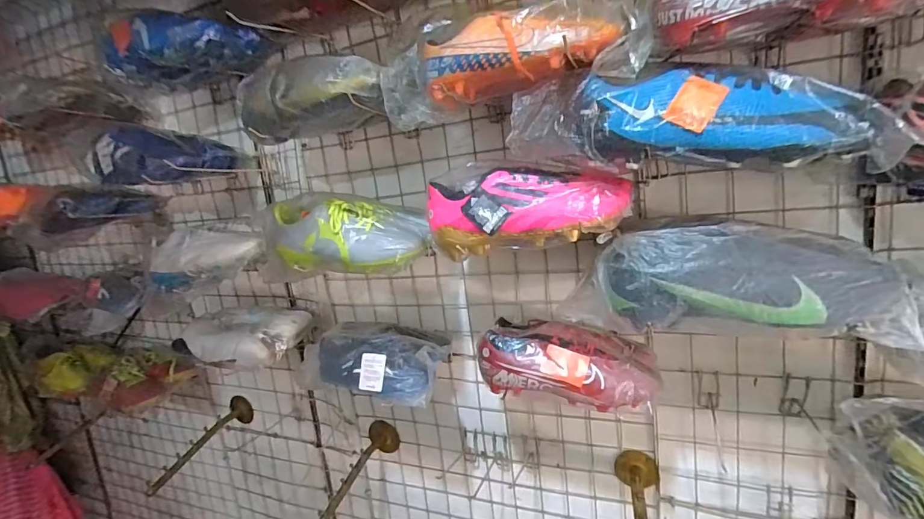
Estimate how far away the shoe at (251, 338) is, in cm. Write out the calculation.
Edges: (174, 339), (302, 339)
Real span parallel to the image plane ≈ 24.4 cm
Span in pixels = 302 - 174 = 128 px
Focal length ≈ 430 px
Distance = focal length · real span / span in pixels = 430 · 24.4 / 128 = 82.0 cm
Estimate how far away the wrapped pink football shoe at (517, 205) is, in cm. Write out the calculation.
Edges: (427, 218), (632, 183)
Real span parallel to the image plane ≈ 26.5 cm
Span in pixels = √((632 - 427)² + (218 - 183)²) = 208 px
Distance = focal length · real span / span in pixels = 430 · 26.5 / 208 = 54.8 cm
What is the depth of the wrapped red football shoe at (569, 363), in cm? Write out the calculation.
Edges: (477, 348), (661, 380)
Real span parallel to the image plane ≈ 26.1 cm
Span in pixels = √((661 - 477)² + (380 - 348)²) = 187 px
Distance = focal length · real span / span in pixels = 430 · 26.1 / 187 = 60.0 cm
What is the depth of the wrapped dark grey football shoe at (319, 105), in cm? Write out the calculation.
Edges: (237, 107), (380, 81)
Real span parallel to the image plane ≈ 20.4 cm
Span in pixels = √((380 - 237)² + (107 - 81)²) = 145 px
Distance = focal length · real span / span in pixels = 430 · 20.4 / 145 = 60.5 cm
